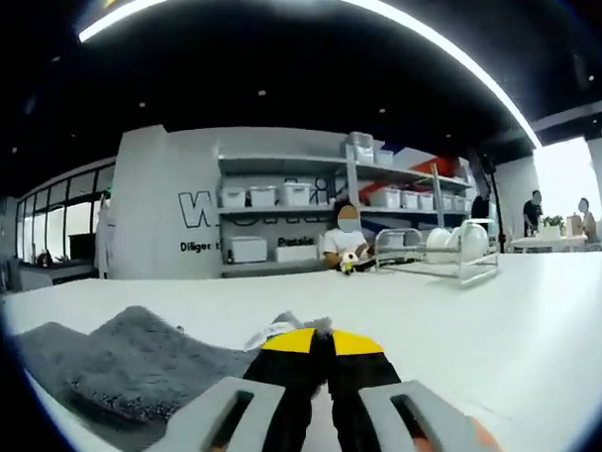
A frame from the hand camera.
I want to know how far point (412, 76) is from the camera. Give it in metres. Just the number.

1.848

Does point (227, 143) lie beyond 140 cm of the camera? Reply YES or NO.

YES

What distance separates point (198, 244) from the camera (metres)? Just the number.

2.413

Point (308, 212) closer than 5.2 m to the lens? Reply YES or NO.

YES

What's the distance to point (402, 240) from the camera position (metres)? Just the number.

2.530

